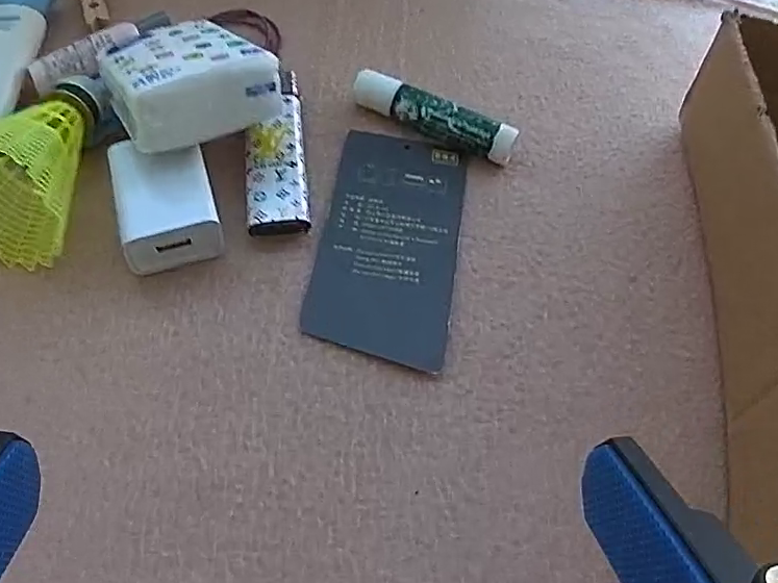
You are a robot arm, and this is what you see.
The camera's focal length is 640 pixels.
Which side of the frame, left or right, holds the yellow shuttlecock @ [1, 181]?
left
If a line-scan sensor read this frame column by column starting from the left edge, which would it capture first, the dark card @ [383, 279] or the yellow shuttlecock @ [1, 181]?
the yellow shuttlecock
